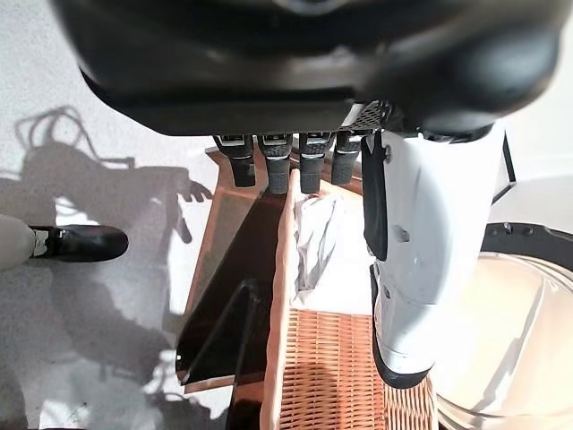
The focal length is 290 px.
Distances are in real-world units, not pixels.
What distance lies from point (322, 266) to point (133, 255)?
0.423 metres

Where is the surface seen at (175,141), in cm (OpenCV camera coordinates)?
(-25.1, -14.1, 59.7)

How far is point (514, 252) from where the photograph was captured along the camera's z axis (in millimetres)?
470

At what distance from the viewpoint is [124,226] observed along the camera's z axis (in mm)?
540

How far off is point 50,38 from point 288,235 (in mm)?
546

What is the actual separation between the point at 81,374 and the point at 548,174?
2.122 meters

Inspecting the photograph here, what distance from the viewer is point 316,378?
0.377 m

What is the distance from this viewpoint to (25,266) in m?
0.458

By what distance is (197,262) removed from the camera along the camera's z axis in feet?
2.034

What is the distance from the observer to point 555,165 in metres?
1.567

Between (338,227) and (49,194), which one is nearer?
(338,227)

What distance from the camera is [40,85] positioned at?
474 mm

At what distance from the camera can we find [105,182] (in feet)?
1.712

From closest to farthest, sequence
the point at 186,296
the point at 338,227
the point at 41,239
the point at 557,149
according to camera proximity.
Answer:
the point at 338,227, the point at 41,239, the point at 186,296, the point at 557,149

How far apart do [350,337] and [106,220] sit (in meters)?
0.467

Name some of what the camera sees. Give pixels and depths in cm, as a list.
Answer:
- white cloth (313, 236): 30.6 cm

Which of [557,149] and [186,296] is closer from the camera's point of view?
[186,296]

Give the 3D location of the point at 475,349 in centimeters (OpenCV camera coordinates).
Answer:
(29.5, 23.1, 47.8)
